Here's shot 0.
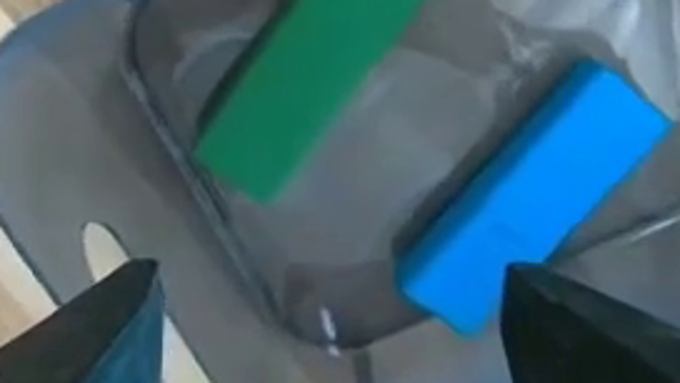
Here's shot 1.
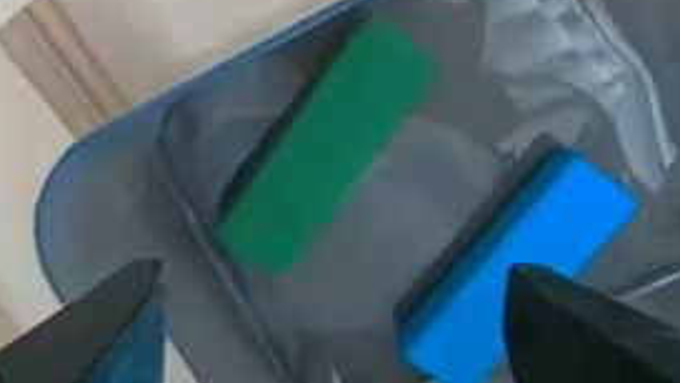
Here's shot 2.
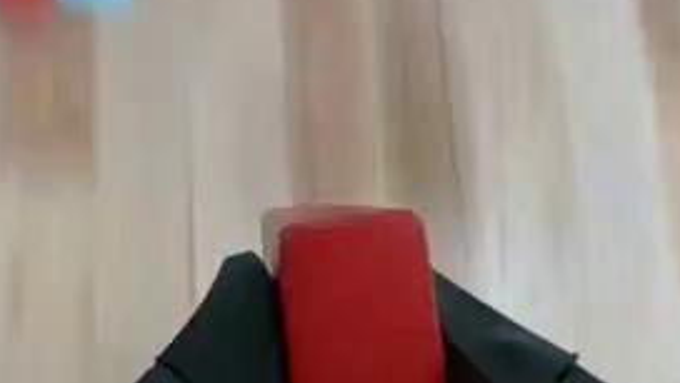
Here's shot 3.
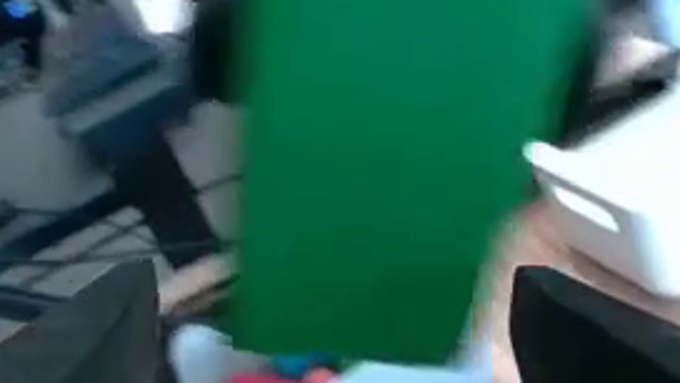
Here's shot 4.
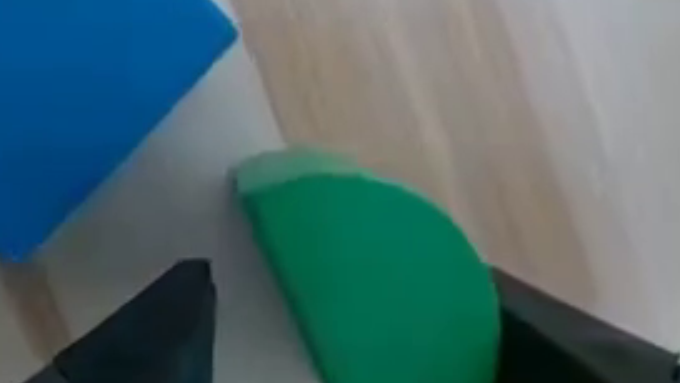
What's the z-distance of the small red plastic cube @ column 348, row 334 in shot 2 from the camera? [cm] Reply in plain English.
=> 8.2 centimeters or so.
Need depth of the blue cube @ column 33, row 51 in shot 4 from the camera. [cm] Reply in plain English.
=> It's 8.7 centimeters away.
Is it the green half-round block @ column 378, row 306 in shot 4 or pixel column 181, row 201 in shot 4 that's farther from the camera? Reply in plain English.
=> Pixel column 181, row 201 in shot 4 is further.
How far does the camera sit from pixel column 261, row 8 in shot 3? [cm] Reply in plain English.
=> 7.8 centimeters or so.
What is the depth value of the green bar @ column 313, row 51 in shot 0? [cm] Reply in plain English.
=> About 18.8 centimeters.
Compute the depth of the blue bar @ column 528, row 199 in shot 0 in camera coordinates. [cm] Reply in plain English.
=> 20.8 centimeters or so.
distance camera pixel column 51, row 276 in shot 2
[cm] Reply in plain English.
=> That's 34.2 centimeters.
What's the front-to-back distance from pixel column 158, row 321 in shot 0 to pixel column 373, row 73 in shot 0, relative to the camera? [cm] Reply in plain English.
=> Around 11.1 centimeters, I think.
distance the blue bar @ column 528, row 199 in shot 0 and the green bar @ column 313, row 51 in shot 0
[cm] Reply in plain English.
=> Close to 6.6 centimeters.
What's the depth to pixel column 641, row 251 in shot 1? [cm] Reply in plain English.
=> Roughly 25.4 centimeters.
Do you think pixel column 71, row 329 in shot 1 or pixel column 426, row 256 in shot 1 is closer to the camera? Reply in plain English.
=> Pixel column 71, row 329 in shot 1 is closer.
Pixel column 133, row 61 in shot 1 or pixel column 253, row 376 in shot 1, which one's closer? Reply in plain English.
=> That's pixel column 133, row 61 in shot 1.
